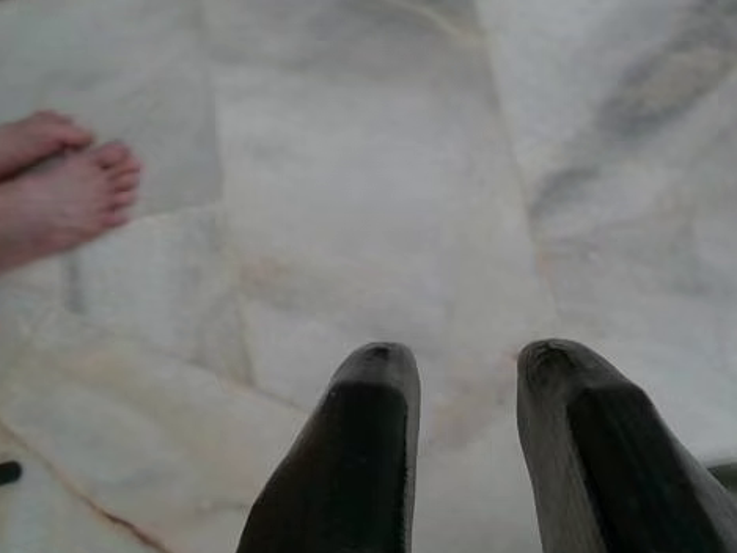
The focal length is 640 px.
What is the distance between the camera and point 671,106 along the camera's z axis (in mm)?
701

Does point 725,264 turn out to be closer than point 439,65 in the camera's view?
Yes

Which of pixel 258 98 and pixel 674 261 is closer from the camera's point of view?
pixel 674 261

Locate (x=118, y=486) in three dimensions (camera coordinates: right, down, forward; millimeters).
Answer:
(-273, 232, 720)

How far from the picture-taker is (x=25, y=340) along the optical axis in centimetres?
79.3

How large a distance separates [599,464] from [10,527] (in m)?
0.84

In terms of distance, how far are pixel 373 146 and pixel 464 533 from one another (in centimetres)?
43.1

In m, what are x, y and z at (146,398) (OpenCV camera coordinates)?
(-0.245, 0.137, 0.735)

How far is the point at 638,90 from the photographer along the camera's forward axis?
712mm

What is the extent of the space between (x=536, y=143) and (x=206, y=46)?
42.9 centimetres

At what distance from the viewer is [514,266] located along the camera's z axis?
68.5 centimetres

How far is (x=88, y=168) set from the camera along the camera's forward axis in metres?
0.80

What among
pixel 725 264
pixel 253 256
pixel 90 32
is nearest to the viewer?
pixel 725 264

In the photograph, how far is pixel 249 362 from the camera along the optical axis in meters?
0.72

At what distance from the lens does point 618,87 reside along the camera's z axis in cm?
71.7

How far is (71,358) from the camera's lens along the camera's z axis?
0.77m

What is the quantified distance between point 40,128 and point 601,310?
689mm

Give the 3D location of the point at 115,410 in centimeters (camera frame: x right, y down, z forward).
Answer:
(-28.2, 15.2, 74.1)

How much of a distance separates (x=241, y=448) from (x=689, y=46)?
2.200 feet

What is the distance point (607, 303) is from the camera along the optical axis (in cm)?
65.8

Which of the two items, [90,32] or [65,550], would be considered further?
[90,32]

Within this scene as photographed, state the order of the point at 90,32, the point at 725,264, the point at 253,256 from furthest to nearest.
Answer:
1. the point at 90,32
2. the point at 253,256
3. the point at 725,264

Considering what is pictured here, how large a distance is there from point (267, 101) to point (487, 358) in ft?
1.32
